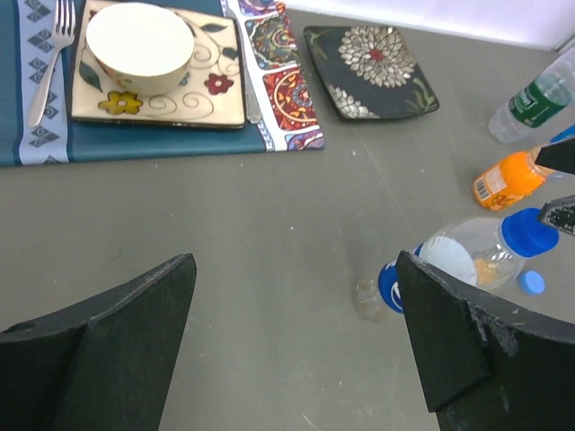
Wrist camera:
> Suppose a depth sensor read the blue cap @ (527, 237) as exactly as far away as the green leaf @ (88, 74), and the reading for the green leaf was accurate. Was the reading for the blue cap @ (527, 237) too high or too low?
too high
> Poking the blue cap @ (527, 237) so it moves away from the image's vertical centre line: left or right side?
left
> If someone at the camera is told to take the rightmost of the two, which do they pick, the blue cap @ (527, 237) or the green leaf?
the blue cap
